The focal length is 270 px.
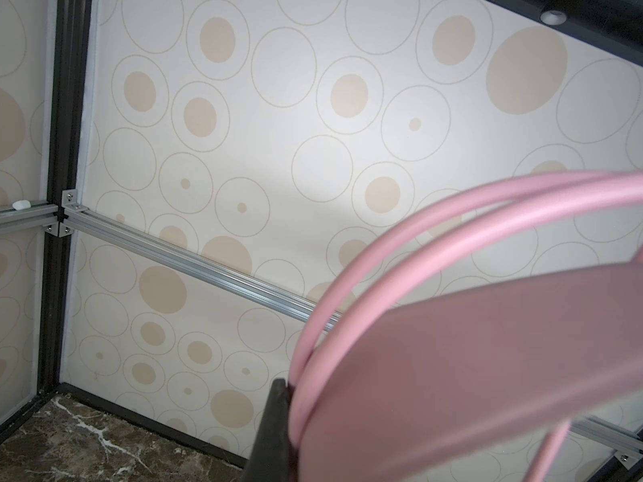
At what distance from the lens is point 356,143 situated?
45.2 centimetres

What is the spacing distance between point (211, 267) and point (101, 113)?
0.32 meters

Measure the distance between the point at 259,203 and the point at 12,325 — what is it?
54.1 cm

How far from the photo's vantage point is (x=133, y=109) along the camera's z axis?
1.442 ft

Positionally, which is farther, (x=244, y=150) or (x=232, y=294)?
(x=232, y=294)

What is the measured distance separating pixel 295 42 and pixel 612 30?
427 mm

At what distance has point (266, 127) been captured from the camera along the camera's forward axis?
1.463 ft

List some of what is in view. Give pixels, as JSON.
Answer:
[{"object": "headband", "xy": [334, 317]}]

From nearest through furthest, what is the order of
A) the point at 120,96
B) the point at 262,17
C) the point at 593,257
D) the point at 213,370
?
the point at 262,17, the point at 120,96, the point at 593,257, the point at 213,370

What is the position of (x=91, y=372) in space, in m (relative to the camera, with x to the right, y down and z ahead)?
(-0.560, 0.299, 0.600)

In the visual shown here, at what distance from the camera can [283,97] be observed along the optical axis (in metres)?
0.43

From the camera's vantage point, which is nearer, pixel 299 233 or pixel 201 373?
pixel 299 233

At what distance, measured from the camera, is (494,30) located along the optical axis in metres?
0.41

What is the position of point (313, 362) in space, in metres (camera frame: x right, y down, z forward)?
(-0.002, 0.029, 0.068)

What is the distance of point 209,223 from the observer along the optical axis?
496mm

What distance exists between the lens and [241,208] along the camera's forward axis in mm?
486

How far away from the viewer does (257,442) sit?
67mm

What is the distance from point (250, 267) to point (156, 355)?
319 mm
